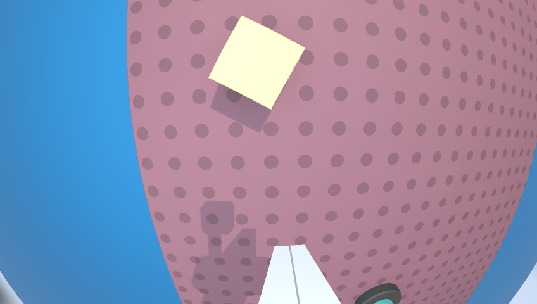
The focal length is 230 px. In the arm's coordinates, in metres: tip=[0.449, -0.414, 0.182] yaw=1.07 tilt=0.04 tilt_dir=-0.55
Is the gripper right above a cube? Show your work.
Cube: at (256, 62)
Where the gripper would land: (276, 153)
Offset right in the picture ≈ -0.016 m
Offset up in the picture ≈ 0.092 m
Picture right, in the arm's axes = (cos(yaw), sin(yaw)) = (cos(1.07), sin(1.07)) = (0.480, 0.877)
Picture up, in the arm's axes = (-sin(yaw), cos(yaw)) = (-0.877, 0.480)
Move = offset right × picture right + offset up × picture up = -0.016 × (0.480, 0.877) + 0.092 × (-0.877, 0.480) = (-0.088, 0.030) m
New position = tip + move = (0.449, -0.414) + (-0.088, 0.030) = (0.361, -0.384) m
Length of the move = √((-0.088)² + 0.030²) = 0.093 m
Lined up (within 0.02 m)? 0.093 ≥ 0.02, so no
